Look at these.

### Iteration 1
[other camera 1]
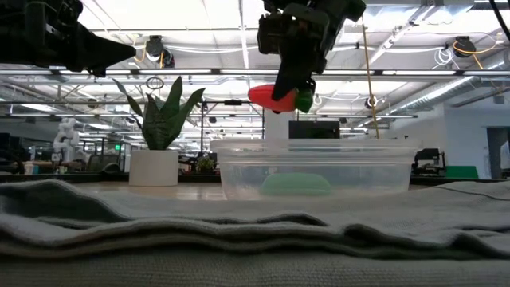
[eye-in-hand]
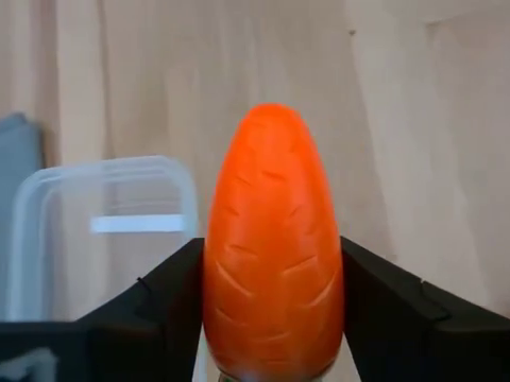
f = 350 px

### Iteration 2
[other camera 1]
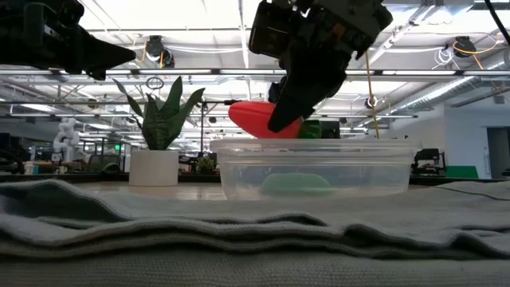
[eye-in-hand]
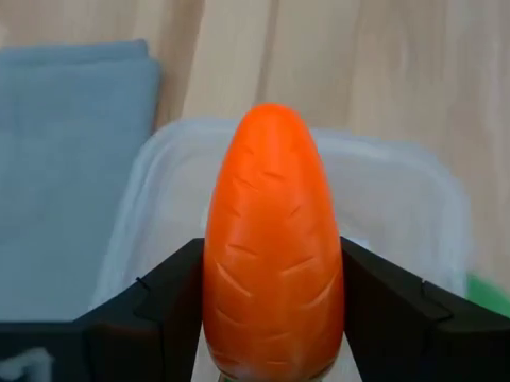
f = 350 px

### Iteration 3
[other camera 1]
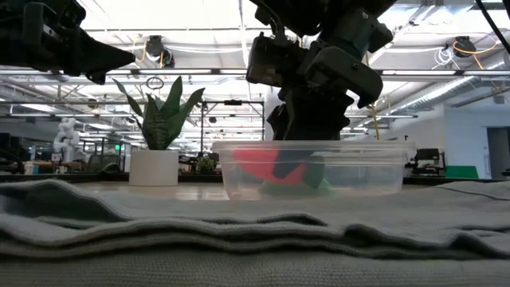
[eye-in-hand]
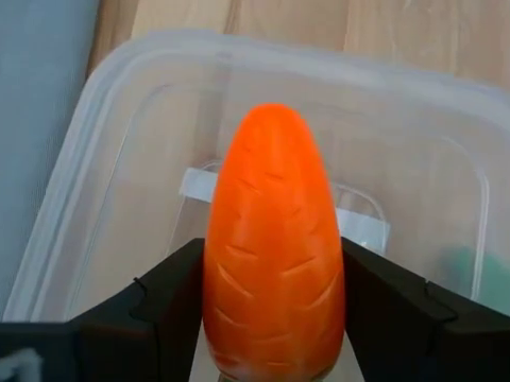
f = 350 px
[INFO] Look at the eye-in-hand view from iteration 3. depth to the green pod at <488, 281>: 12.6 centimeters.
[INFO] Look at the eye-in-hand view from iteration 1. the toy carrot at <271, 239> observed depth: 7.6 centimeters.
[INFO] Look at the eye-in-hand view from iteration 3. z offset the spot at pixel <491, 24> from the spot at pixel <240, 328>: 6.3 centimeters.
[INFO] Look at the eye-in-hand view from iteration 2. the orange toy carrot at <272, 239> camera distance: 7.1 centimeters.
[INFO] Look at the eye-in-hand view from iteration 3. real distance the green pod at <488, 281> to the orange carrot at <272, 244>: 9.4 centimeters.
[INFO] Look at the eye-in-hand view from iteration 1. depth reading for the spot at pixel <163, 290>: 6.8 centimeters.
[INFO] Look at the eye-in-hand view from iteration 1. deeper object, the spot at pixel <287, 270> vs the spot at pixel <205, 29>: The spot at pixel <205, 29>.
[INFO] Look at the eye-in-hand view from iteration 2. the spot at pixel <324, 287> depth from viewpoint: 7.2 centimeters.
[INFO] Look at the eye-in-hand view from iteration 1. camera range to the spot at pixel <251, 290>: 7.4 centimeters.
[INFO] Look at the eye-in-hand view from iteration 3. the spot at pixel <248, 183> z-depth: 8.1 centimeters.
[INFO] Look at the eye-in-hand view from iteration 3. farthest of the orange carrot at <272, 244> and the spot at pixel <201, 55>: The spot at pixel <201, 55>.
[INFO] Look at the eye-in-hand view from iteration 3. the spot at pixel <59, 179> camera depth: 13.0 centimeters.
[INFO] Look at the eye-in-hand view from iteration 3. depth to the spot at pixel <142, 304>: 6.2 centimeters.
